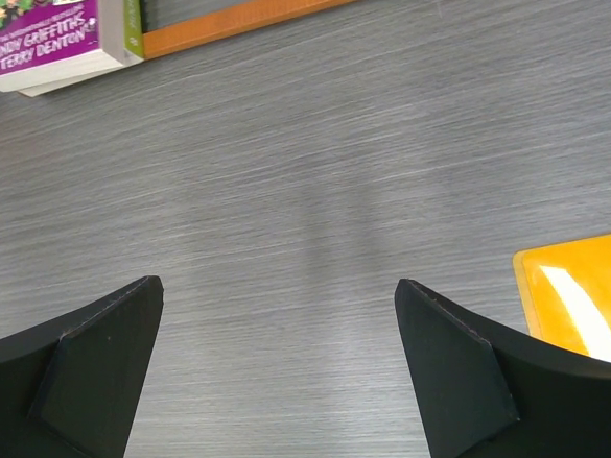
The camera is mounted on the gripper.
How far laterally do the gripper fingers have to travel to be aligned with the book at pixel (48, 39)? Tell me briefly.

7.3 inches left to line up with the book at pixel (48, 39).

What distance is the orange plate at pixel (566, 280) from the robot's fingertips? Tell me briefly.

Approximately 8.9 inches.

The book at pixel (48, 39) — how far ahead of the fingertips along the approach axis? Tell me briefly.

9.6 inches or so.

